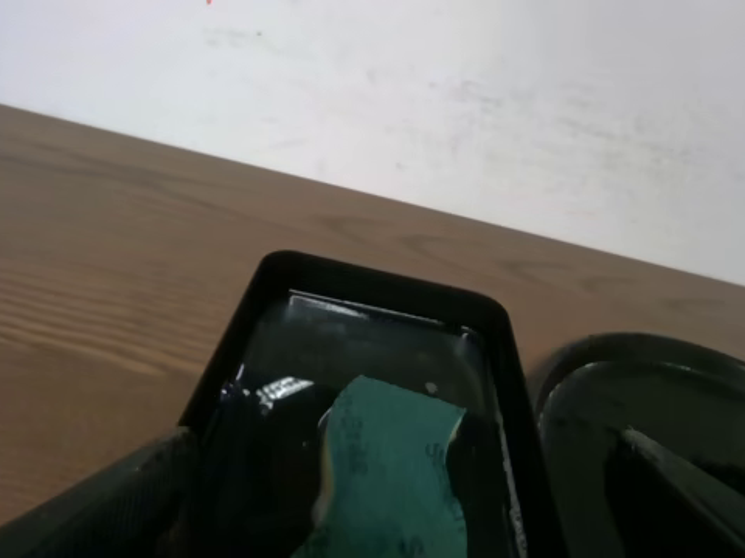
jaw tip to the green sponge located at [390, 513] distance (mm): 151
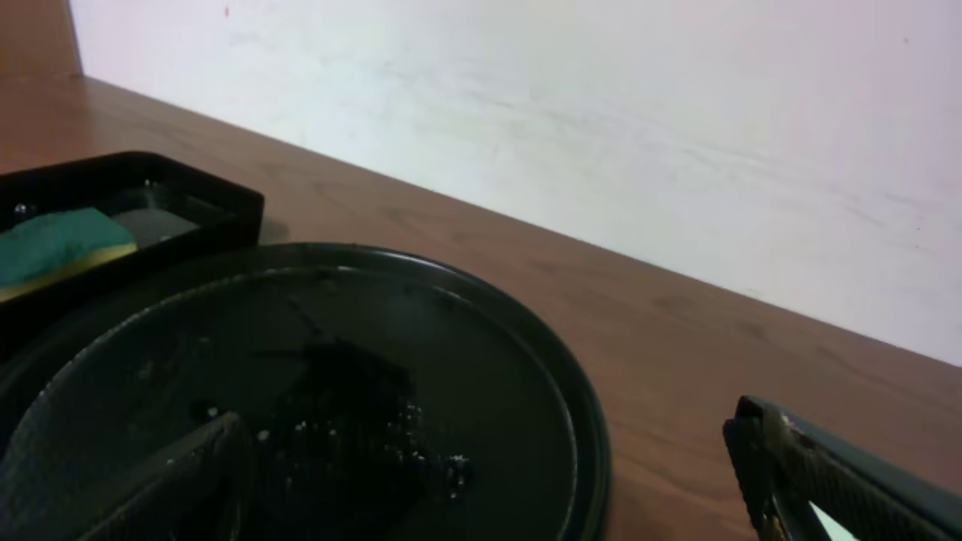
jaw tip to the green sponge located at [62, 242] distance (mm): 416
